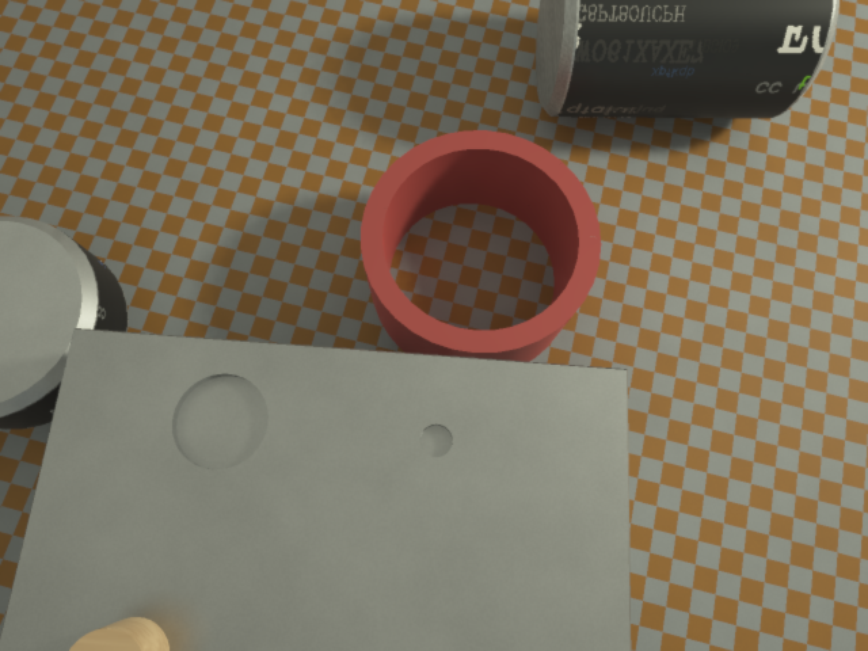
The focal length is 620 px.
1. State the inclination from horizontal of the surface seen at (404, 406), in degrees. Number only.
0
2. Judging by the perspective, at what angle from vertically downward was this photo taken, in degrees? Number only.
16
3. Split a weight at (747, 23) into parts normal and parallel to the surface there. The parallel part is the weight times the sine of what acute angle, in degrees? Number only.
36
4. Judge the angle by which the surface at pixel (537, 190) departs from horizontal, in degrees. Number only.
90
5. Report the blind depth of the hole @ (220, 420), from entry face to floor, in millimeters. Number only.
4
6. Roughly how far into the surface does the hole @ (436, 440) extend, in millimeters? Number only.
4
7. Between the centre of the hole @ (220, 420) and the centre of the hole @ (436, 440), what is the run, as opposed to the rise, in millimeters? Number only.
72
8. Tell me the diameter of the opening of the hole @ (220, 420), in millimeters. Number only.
32
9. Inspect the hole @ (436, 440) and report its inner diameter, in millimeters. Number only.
11
